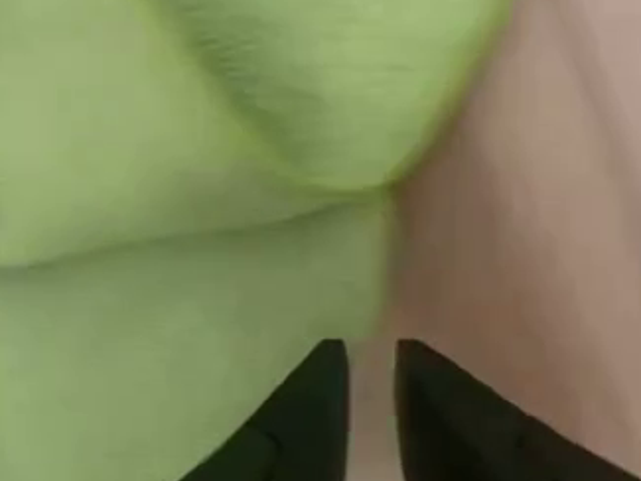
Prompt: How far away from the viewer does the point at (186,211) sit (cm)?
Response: 12 cm

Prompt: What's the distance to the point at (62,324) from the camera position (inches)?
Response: 5 in

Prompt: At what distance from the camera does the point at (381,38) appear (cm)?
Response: 12 cm

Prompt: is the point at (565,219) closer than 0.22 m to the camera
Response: Yep

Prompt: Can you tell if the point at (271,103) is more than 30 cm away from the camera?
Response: Nope

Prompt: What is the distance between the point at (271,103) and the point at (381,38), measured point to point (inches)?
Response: 1 in

